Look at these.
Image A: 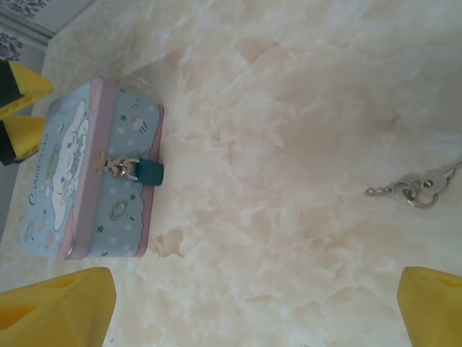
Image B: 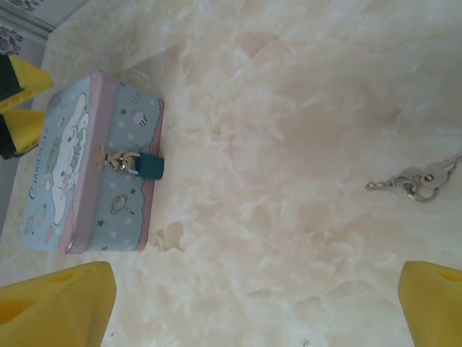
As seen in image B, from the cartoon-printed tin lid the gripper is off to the right.
